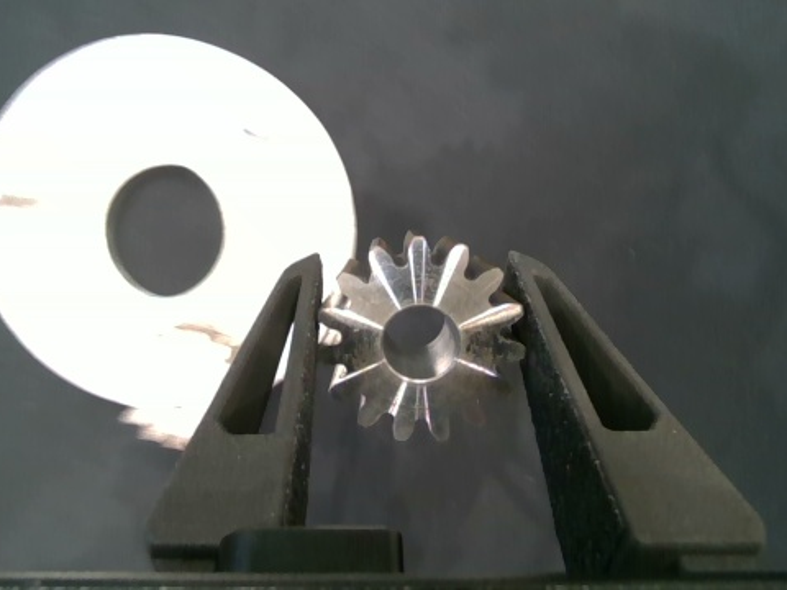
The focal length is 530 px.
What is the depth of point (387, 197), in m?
0.202
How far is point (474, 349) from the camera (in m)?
0.103
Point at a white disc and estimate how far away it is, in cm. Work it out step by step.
Position in the image: (150, 100)
Opposite edges: (22, 344), (278, 80)
Size in the image = sqrt((278 - 22)^2 + (344 - 80)^2) = 368 px
True size ≈ 13.9 cm
Depth = focal length * true size / size in the image = 530 * 13.9 / 368 = 20.0 cm
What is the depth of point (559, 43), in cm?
19.4
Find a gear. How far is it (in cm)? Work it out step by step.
Position in the image: (400, 308)
Opposite edges: (351, 394), (492, 267)
Size in the image = sqrt((492 - 351)^2 + (394 - 267)^2) = 190 px
True size ≈ 3.8 cm
Depth = focal length * true size / size in the image = 530 * 3.8 / 190 = 10.6 cm
